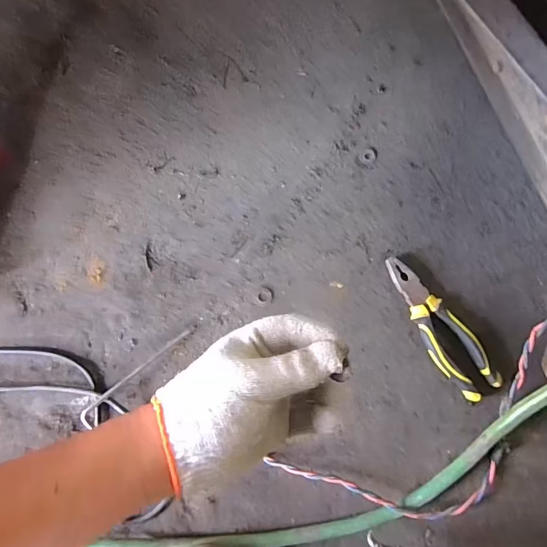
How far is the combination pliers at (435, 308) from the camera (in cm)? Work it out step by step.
Edges: (385, 258), (495, 389)
Real size across the line of sight ~ 21.6 cm
Size in the image = sqrt((495 - 385)**2 + (389 - 258)**2) = 171 px
Focal length ~ 410 px
Depth = focal length * real size / size in the image = 410 * 21.6 / 171 = 51.8 cm
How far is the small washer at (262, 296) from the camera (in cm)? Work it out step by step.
Edges: (254, 296), (274, 296)
Real size across the line of sight ~ 2.7 cm
Size in the image = 274 - 254 = 20 px
Depth = focal length * real size / size in the image = 410 * 2.7 / 20 = 55.4 cm
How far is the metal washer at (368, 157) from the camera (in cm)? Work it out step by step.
Edges: (359, 156), (377, 156)
Real size across the line of sight ~ 2.6 cm
Size in the image = 377 - 359 = 18 px
Depth = focal length * real size / size in the image = 410 * 2.6 / 18 = 59.2 cm
